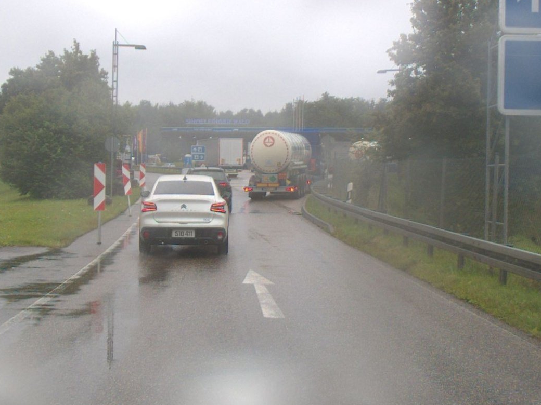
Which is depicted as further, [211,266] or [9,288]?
[211,266]

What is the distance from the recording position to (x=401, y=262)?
51.4 ft

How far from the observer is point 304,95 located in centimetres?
4062

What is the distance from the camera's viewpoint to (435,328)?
29.3ft

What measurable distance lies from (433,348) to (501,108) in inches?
283

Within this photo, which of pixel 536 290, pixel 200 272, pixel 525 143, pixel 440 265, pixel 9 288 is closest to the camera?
pixel 9 288

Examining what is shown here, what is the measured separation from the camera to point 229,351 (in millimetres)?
7724

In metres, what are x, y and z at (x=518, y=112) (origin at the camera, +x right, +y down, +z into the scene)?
(4.13, -1.43, 14.19)

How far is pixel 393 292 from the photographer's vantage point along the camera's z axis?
1177 cm

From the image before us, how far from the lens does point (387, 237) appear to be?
19317 mm

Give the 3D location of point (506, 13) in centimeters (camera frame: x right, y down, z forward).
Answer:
(394, -302, 1417)

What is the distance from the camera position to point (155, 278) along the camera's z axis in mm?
15340

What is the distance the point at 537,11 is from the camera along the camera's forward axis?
14180 millimetres

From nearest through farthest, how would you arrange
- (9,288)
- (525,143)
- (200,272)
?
(9,288)
(200,272)
(525,143)

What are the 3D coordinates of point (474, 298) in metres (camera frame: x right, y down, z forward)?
(2.67, 1.21, 11.21)

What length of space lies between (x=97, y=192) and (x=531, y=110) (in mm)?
9279

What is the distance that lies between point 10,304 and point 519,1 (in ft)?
32.7

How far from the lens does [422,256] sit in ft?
51.0

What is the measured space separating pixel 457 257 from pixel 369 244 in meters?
3.69

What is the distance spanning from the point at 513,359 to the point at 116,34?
1281cm

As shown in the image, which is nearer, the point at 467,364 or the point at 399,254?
the point at 467,364

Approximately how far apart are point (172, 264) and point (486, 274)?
559 cm

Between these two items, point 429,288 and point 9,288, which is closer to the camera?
point 9,288
